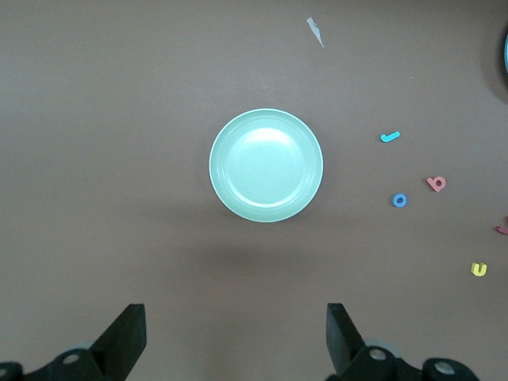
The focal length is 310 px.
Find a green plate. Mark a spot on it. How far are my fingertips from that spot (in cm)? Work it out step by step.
Where the fingertips would meet: pixel (237, 310), depth: about 16.4 cm
Green plate: pixel (266, 163), depth: about 55.4 cm
Forward = object depth - fingertip depth = 55.4 - 16.4 = 39.0 cm
Right of the fingertips: about 2.8 cm
Down from the fingertips: about -11.6 cm
Total distance = sqrt(forward^2 + right^2 + down^2) = sqrt(39.0^2 + 2.8^2 + (-11.6)^2) = 40.8 cm
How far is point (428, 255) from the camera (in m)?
0.58
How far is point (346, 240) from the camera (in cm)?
57.9
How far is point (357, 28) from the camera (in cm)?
52.3
